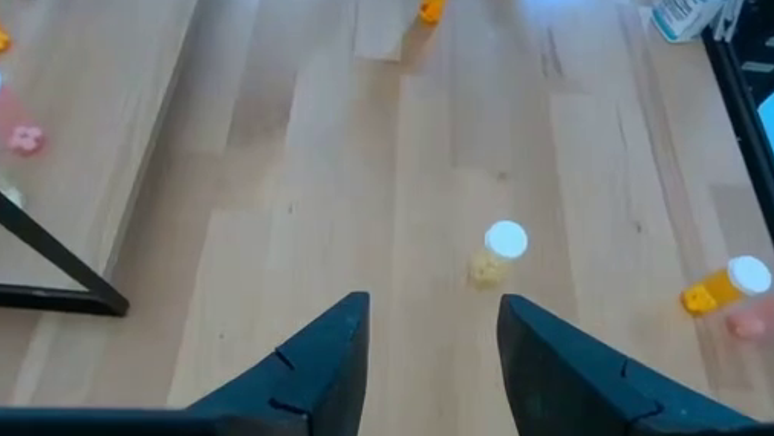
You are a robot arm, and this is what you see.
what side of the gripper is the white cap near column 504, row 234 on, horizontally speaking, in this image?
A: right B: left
A
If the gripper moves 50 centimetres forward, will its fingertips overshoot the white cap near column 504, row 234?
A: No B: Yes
B
